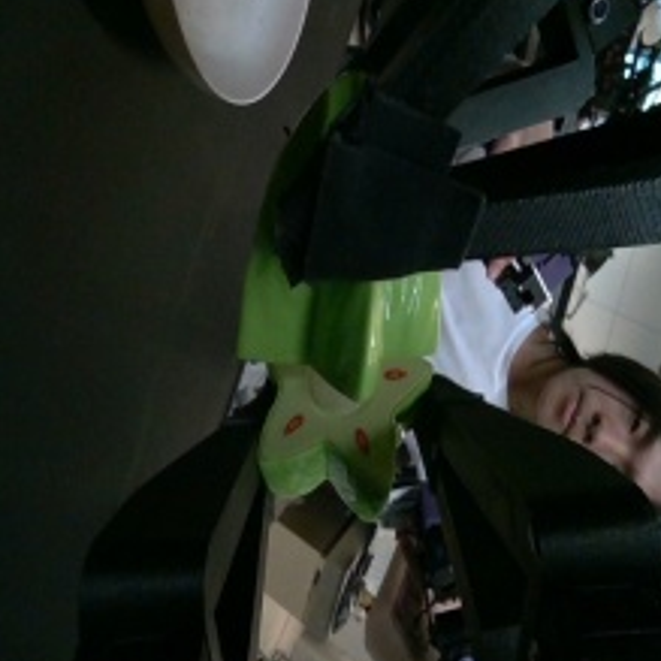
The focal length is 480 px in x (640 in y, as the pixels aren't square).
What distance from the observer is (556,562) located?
0.071m

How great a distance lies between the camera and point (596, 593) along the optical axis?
0.071 m

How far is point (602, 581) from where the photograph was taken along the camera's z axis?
7.1 centimetres

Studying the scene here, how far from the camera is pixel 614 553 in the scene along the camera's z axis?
0.071m

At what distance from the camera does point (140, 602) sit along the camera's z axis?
70mm

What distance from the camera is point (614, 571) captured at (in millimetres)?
71

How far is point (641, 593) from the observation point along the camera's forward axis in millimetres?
71

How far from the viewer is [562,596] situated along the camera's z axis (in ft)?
0.232

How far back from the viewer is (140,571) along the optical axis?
7.1 cm
